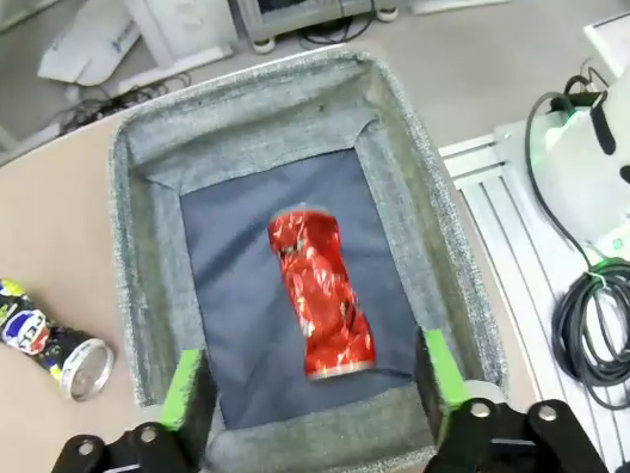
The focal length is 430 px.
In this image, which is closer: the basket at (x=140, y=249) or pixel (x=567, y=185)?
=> the basket at (x=140, y=249)
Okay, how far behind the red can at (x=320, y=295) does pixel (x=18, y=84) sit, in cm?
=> 128.2 centimeters
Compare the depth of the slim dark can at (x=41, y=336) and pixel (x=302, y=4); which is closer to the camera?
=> the slim dark can at (x=41, y=336)
